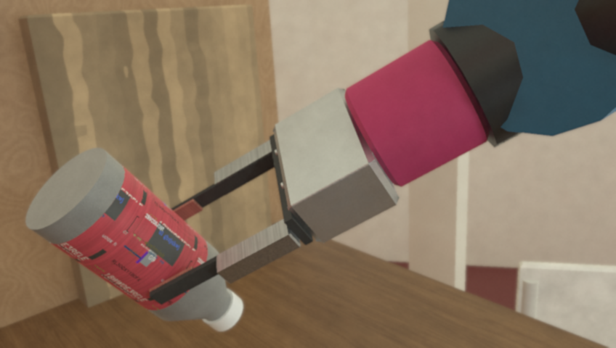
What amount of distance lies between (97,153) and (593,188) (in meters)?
2.65

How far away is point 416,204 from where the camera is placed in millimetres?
1143

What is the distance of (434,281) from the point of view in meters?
0.88

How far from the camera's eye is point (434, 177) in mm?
1089

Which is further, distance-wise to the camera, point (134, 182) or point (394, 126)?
point (134, 182)

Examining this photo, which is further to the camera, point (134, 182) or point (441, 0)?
point (441, 0)

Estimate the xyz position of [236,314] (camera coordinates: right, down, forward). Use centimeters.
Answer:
(-5.4, 10.6, 39.4)

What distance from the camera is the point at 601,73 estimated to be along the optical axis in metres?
0.24

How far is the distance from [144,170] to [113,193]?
61.1cm

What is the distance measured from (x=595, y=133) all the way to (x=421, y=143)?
249.7cm

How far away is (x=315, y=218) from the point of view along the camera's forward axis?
0.30 metres

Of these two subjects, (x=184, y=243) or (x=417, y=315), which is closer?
(x=184, y=243)

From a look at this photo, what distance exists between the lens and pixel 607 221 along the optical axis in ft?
8.32

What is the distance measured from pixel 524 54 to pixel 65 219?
25.8cm

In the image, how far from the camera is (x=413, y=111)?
28.3cm

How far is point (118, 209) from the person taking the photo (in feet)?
0.99

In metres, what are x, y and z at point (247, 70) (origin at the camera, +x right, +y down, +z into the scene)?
(-0.115, -0.196, 0.991)
